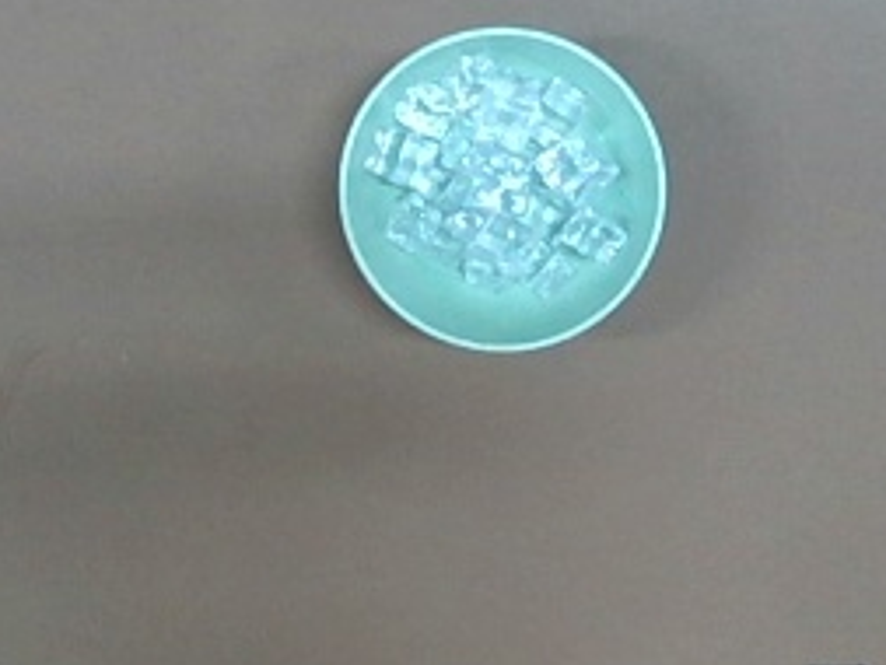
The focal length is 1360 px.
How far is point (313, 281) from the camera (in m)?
0.620
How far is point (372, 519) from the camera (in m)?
0.635
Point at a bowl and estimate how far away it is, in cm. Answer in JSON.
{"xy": [372, 239], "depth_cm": 58.1}
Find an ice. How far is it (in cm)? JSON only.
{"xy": [502, 183], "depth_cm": 58.5}
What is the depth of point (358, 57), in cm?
60.5
